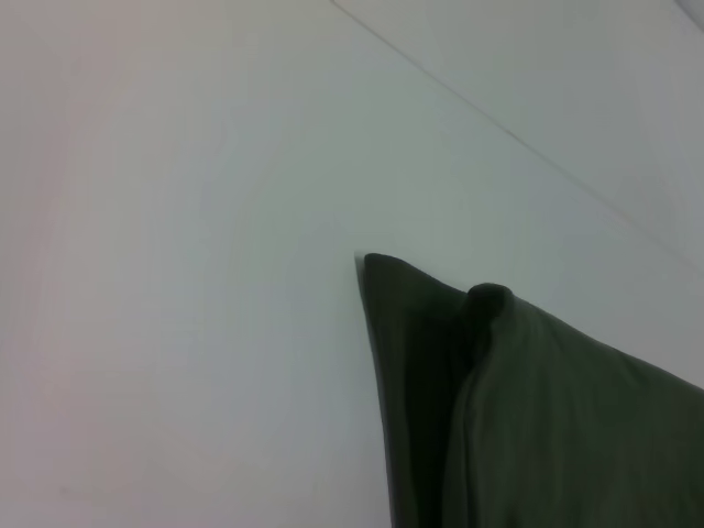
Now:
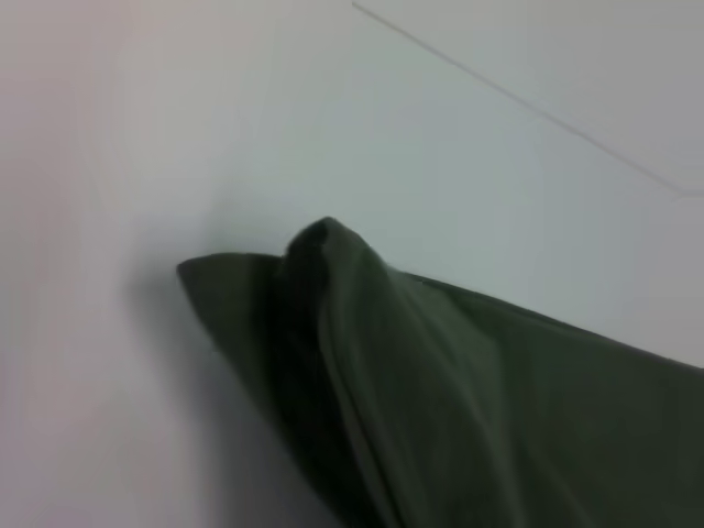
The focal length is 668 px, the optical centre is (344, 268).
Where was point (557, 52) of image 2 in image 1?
[506, 62]
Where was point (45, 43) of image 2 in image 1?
out of view
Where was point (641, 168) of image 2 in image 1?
[591, 184]
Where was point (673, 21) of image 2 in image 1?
[611, 61]
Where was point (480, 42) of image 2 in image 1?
[431, 35]
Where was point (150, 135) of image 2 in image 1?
[52, 37]
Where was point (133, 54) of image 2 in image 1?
out of view
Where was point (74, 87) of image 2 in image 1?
out of view
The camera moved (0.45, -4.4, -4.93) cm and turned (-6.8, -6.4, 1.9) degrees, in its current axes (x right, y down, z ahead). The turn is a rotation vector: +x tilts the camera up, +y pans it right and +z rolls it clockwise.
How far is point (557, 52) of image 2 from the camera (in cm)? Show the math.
Same point in image 1: (506, 62)
Lens distortion: small
Without the rotation = (506, 62) rotated by (6.8, 6.4, -1.9) degrees = (588, -45)
Parallax in y = -45 - 52 = -97 px
Pixels from centre = -45 - 268 = -313 px
Depth = (focal length × move down - pixels from centre × move ahead) / parallax = (668 × (-4.4) - (-313) × (-4.93)) / (-97) = (-2939.2 - 1543.09) / (-97) = -4482.29 / (-97) = 46.2 cm
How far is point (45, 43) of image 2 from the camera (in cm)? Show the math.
Same point in image 1: out of view, so can't triangulate
Estimated depth ≈ 25.4 cm
